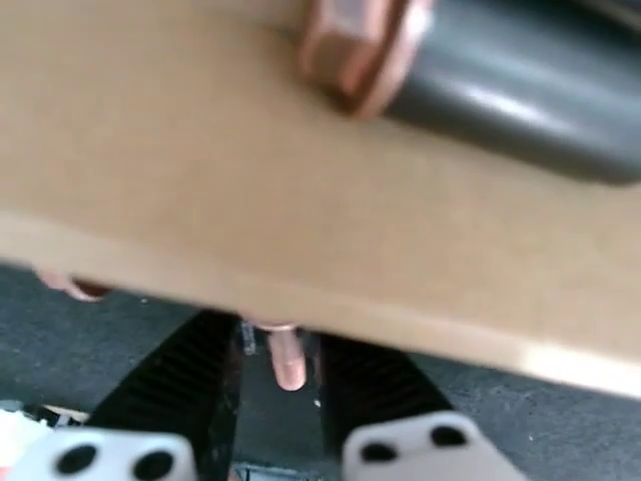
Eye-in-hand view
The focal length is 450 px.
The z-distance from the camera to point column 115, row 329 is 5 inches.
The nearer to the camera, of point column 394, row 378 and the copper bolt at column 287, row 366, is point column 394, row 378.
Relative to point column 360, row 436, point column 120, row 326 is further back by 2 inches.
